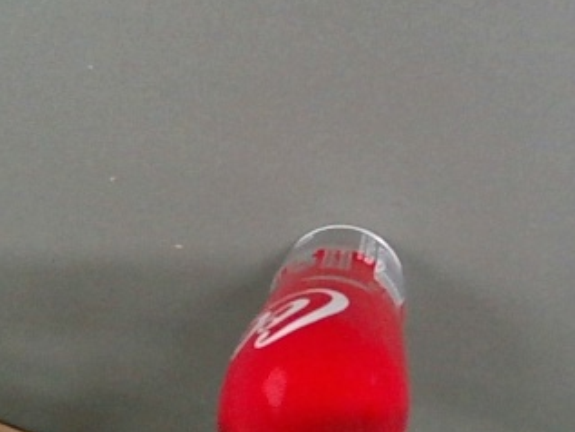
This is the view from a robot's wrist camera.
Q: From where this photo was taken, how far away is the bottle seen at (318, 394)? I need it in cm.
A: Roughly 15.9 cm.
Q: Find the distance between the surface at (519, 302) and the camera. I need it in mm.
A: It's 294 mm away.
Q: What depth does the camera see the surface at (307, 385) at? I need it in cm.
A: Looks like 16.1 cm.
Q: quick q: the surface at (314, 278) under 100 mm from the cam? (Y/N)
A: N.
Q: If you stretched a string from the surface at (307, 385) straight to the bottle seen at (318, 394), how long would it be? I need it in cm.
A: I'd say 0.3 cm.
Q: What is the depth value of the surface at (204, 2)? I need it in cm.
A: 28.0 cm from the camera.
